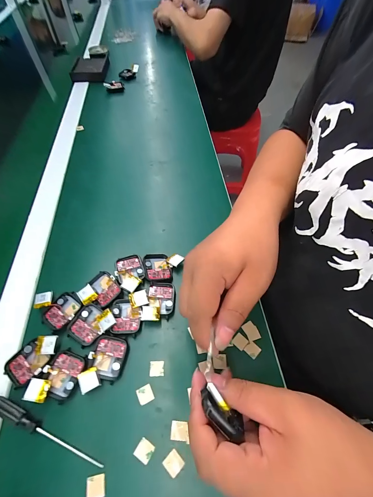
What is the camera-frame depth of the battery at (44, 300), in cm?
29.2
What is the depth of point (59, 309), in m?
0.28
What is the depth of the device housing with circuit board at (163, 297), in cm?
30.0
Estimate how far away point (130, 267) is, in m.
0.32
